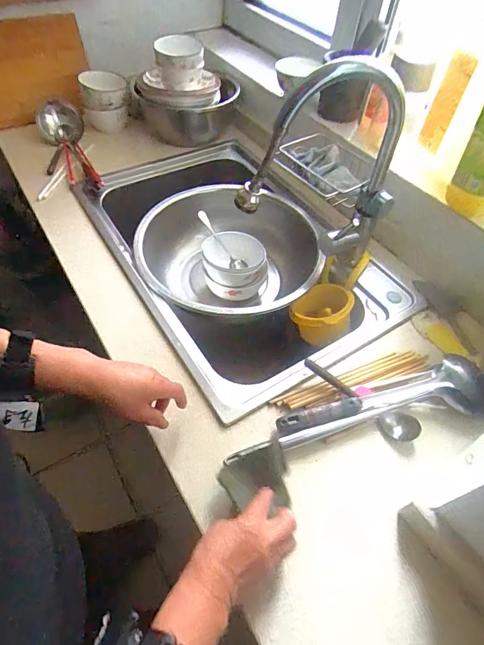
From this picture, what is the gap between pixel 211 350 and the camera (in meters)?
0.763

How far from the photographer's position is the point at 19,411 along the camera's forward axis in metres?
0.384

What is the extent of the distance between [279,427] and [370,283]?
1.176 feet

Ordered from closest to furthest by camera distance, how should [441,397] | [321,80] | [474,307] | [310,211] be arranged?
[321,80]
[441,397]
[474,307]
[310,211]

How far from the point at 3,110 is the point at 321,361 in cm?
125.5

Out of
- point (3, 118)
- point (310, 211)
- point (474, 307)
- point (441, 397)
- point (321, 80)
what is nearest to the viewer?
point (321, 80)

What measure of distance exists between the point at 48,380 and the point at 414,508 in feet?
1.443

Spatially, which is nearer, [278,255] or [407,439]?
[407,439]

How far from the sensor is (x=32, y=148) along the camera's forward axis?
1013 mm

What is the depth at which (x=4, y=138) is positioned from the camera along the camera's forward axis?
1.001 meters

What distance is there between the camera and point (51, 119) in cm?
93.0

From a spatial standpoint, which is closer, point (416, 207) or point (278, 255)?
point (416, 207)

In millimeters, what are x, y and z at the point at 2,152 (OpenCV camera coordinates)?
(-642, -457, 1026)

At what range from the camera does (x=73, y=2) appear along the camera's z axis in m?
0.993

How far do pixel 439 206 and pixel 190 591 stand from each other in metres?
0.687

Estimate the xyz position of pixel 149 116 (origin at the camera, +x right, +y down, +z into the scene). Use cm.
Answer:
(-22.8, -51.0, 94.5)

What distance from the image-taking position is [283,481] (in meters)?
0.494

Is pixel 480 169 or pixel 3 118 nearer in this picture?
pixel 480 169

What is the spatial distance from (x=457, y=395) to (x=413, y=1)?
70.2cm

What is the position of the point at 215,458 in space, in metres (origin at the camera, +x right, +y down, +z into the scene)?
(-0.036, 0.181, 0.510)

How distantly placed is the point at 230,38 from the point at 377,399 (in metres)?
1.202

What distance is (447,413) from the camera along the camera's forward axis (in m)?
0.567

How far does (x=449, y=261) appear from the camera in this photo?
2.295 ft
